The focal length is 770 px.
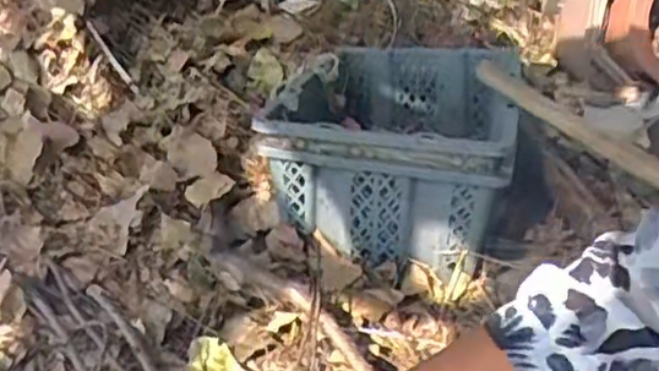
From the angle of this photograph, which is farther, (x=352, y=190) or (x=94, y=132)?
(x=94, y=132)

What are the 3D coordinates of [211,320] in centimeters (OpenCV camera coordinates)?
(-16.2, 18.5, 105.1)

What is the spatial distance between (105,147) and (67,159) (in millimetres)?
69

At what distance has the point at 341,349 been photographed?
0.971m

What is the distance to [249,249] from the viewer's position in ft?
3.818

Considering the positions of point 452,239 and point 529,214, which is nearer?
point 452,239

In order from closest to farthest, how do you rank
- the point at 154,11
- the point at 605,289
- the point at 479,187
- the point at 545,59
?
the point at 605,289, the point at 479,187, the point at 154,11, the point at 545,59

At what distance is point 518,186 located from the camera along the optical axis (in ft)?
4.374

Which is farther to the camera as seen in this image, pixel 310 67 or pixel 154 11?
pixel 154 11

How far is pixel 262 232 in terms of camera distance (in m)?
1.214

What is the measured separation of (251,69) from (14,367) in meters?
0.682

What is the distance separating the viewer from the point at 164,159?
4.462ft

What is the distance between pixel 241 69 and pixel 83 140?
1.037 feet

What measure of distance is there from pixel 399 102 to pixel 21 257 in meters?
0.748

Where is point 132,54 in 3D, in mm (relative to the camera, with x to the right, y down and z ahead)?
(-397, -265, 1545)

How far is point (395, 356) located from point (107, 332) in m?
0.388

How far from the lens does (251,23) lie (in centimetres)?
165.6

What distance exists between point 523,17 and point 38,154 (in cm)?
154.9

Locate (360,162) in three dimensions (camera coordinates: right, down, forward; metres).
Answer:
(0.043, -0.032, 1.072)

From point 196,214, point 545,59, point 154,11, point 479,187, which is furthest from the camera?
point 545,59

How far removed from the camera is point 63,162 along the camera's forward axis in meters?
1.305

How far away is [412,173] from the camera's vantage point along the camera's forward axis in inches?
41.57

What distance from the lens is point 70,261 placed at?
115.6cm
